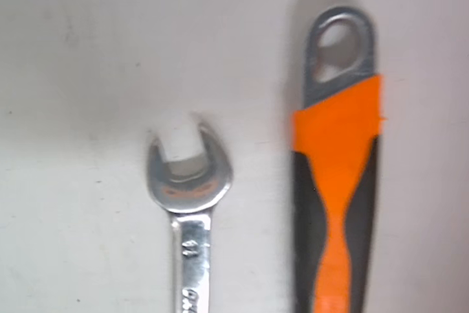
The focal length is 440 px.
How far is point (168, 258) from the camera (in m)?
0.163
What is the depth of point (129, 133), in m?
0.153
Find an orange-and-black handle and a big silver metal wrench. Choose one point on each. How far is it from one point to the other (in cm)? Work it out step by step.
Orange-and-black handle: at (337, 122), depth ≈ 13.5 cm
Big silver metal wrench: at (186, 195), depth ≈ 15.7 cm
Difference across the image ≈ 5.3 cm
Depth difference = 15.7 - 13.5 = 2.2 cm
Distance = sqrt(difference across the image^2 + depth difference^2) = sqrt(5.3^2 + 2.2^2) = 5.7 cm
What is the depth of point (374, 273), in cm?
16.0
